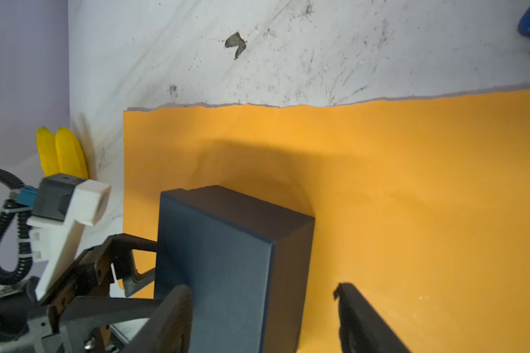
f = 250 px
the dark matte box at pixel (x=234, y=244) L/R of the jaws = Left.
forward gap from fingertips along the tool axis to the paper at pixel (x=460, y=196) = 7.3 cm.
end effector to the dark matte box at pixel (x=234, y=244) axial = 7.5 cm.
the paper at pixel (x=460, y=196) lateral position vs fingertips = Right 13.5 cm.
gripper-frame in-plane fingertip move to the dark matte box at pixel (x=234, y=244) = Left 1.8 cm, down 5.0 cm.
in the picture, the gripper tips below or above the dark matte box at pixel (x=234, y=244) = Below.
